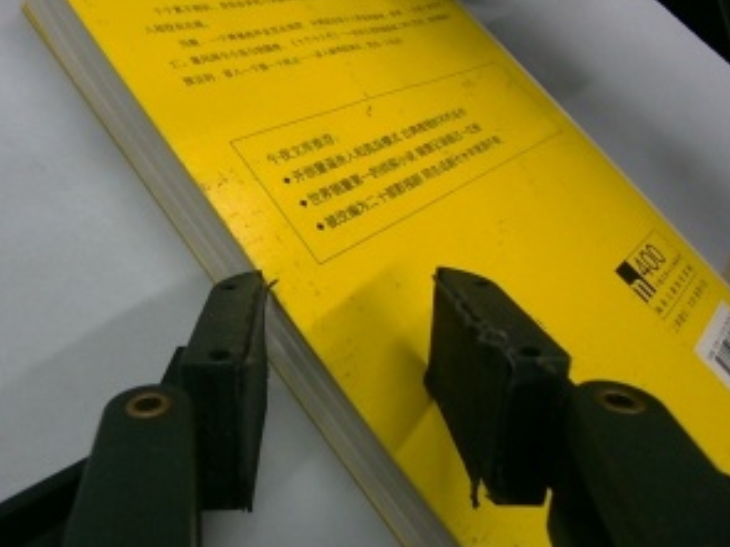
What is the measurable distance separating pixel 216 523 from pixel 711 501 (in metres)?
0.08

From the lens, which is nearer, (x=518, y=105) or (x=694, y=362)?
(x=694, y=362)

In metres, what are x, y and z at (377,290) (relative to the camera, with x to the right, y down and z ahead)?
(0.002, 0.003, 0.106)

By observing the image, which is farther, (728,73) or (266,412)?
(728,73)

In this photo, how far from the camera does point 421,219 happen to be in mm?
130

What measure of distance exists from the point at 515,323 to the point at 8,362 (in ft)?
0.29

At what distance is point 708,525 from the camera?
52mm

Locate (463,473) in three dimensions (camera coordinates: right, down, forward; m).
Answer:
(0.017, 0.035, 0.095)

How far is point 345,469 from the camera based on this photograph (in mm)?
106

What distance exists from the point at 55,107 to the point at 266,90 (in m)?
0.05

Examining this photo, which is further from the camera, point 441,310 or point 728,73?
point 728,73

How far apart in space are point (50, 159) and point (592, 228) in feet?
0.51

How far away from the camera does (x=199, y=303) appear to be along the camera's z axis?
11.3 centimetres

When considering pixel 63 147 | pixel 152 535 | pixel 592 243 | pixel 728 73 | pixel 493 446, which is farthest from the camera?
pixel 728 73

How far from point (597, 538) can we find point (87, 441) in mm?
81

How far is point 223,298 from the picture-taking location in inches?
3.30

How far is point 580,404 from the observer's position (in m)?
0.07

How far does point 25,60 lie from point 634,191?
0.20 metres

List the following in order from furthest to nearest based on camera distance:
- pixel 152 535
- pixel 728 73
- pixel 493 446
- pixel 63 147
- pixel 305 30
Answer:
pixel 728 73, pixel 305 30, pixel 63 147, pixel 493 446, pixel 152 535

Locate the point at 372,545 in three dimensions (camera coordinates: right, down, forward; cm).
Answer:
(0.1, 5.3, 10.4)

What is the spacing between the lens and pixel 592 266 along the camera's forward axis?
0.17 metres

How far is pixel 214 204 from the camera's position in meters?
0.10

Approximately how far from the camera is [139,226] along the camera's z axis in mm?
117
